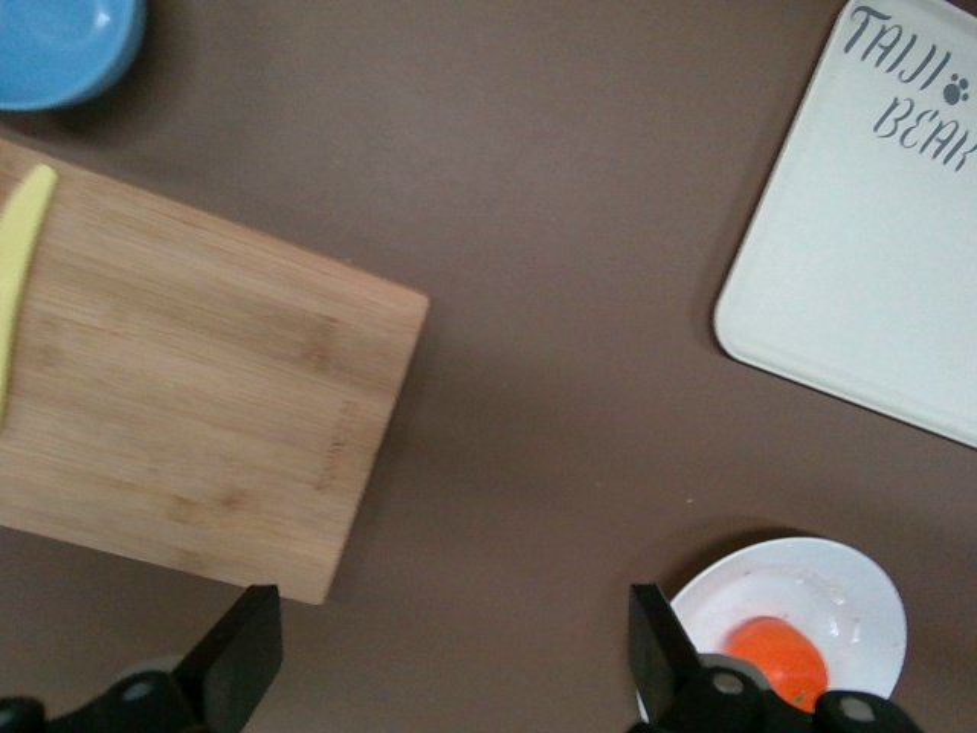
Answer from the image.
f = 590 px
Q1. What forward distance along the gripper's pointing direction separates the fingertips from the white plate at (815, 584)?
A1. 0.303 m.

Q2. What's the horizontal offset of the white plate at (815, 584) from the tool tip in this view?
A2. Right by 0.273 m.

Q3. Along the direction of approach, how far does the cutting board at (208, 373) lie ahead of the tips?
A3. 0.220 m.

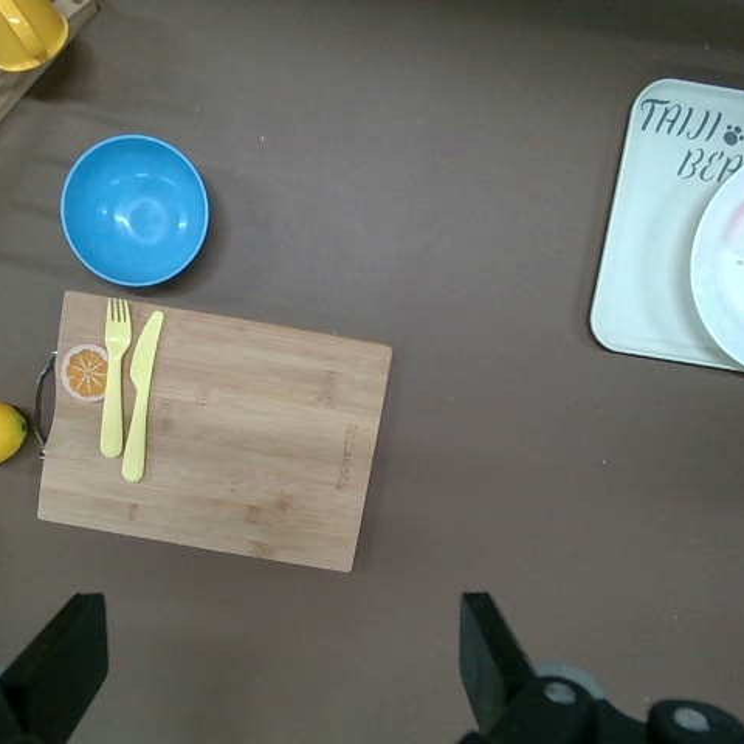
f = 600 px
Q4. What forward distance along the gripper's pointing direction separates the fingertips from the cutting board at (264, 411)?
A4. 0.441 m.

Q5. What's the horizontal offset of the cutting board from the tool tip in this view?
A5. Left by 0.049 m.

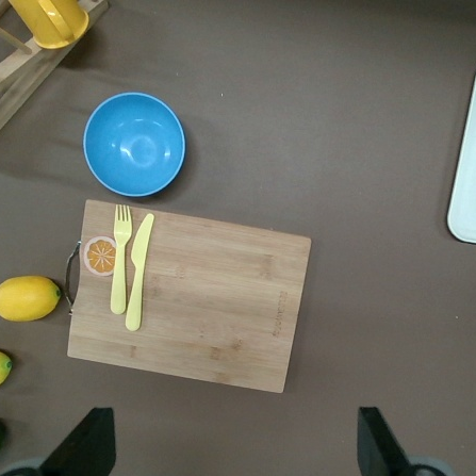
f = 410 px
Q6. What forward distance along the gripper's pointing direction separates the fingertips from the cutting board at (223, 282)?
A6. 0.440 m.

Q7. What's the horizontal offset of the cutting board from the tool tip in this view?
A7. Left by 0.049 m.

